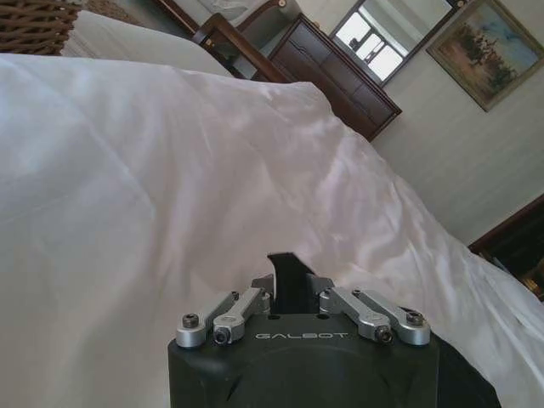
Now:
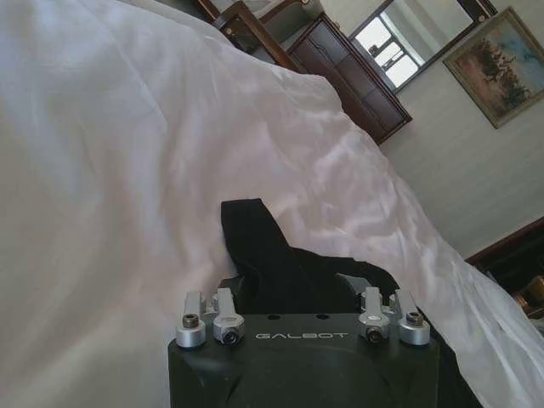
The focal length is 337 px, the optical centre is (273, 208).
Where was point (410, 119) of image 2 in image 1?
[399, 111]
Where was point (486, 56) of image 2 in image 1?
[469, 41]
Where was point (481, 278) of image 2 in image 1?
[491, 269]
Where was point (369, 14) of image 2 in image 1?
[347, 9]
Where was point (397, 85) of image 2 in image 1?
[382, 78]
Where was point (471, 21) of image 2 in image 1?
[450, 7]
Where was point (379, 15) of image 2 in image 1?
[358, 10]
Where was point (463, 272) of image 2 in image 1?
[473, 267]
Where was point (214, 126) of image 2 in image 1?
[210, 187]
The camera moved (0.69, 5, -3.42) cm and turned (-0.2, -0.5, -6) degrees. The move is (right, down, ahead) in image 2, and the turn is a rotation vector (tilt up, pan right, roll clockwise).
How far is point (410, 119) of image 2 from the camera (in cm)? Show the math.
In image 1: (399, 111)
Lens distortion: small
Without the rotation = (399, 111) rotated by (0.2, 0.5, 6) degrees = (412, 123)
Shift in y = 123 - 119 = 4 px, too small to triangulate
Estimated depth ≈ 279.8 cm
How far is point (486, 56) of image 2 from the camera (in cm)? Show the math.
In image 1: (469, 41)
Lens distortion: small
Without the rotation = (469, 41) rotated by (0.2, 0.5, 6) degrees = (490, 60)
Shift in x = 490 - 486 = 4 px, too small to triangulate
Estimated depth ≈ 289.4 cm
